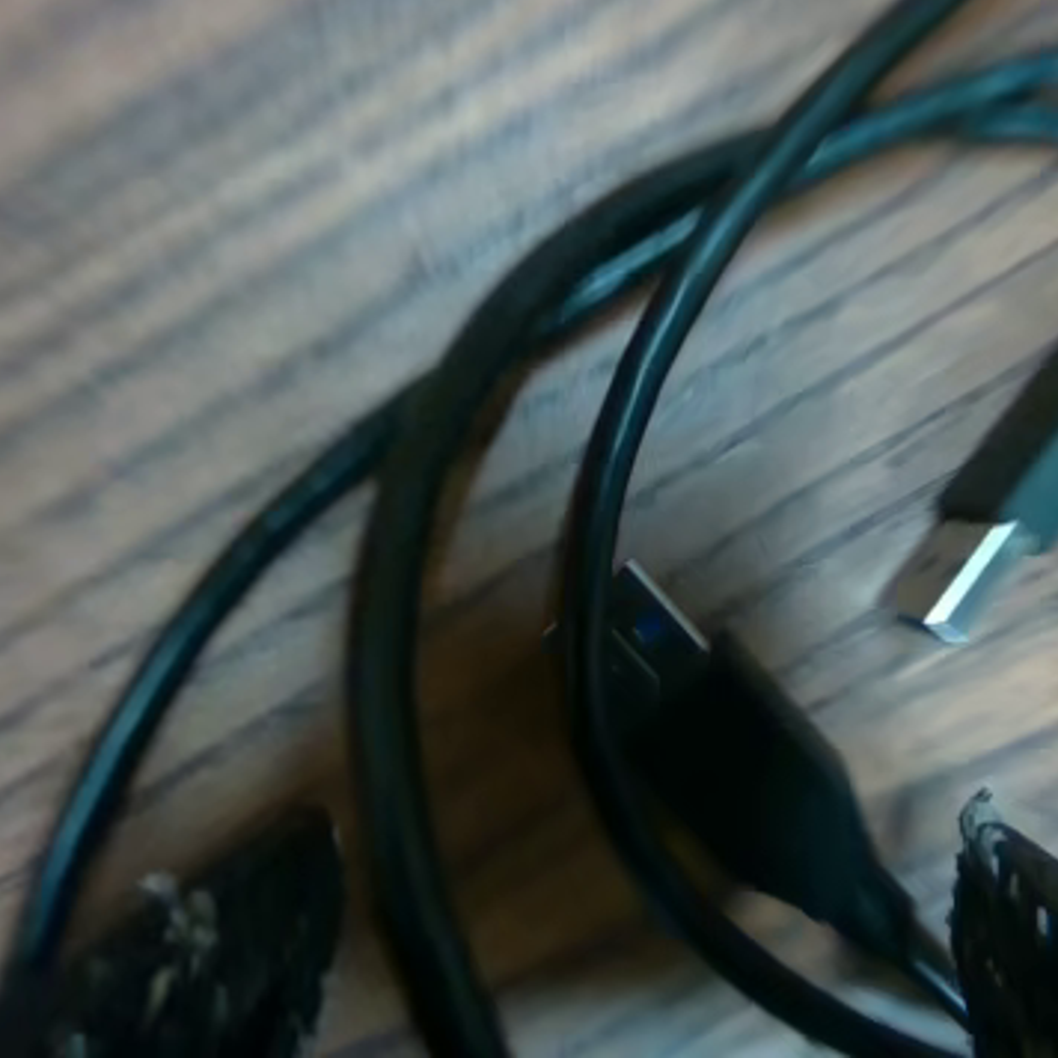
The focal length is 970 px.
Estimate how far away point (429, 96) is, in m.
0.102
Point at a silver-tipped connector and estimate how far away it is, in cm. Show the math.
Pixel: (952, 572)
Endpoints: (920, 623), (994, 523)
Size in the image = sqrt((994 - 920)**2 + (623 - 523)**2) = 124 px
Physical size ~ 1.3 cm
Distance = focal length * physical size / size in the image = 970 * 1.3 / 124 = 10.2 cm
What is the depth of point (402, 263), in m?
0.101
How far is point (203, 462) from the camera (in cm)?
9.9
